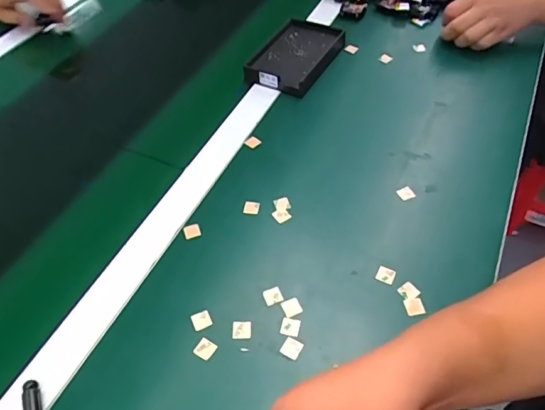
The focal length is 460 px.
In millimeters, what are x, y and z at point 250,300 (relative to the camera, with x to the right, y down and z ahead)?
(-20, 87, 421)

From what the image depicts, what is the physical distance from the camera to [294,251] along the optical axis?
453mm

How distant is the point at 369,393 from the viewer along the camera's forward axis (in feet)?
0.93

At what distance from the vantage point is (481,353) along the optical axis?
0.30 m

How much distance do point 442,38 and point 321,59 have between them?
0.18m

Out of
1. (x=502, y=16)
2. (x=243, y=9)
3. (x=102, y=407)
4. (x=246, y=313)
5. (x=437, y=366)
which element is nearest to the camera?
(x=437, y=366)

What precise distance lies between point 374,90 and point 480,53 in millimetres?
161

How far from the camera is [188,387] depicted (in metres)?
0.37

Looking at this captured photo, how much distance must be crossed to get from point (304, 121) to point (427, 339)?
34.6 cm

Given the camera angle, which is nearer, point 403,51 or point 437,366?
point 437,366

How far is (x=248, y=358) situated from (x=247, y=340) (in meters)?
0.02

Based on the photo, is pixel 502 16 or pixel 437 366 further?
pixel 502 16

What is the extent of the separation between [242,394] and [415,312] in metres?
0.17

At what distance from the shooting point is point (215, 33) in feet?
5.12

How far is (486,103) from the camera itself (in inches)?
23.35

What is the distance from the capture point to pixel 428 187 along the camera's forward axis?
49.2 cm

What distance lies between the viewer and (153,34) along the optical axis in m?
1.56

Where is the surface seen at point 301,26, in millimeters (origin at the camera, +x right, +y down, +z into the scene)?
(43, -261, 673)

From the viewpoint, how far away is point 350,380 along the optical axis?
0.29 m

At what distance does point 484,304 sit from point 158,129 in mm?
875

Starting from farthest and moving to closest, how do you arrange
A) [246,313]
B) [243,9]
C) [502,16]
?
[243,9]
[502,16]
[246,313]

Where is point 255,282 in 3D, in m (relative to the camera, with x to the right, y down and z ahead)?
(-0.016, 0.072, 0.433)

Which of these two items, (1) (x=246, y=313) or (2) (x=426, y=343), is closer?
(2) (x=426, y=343)
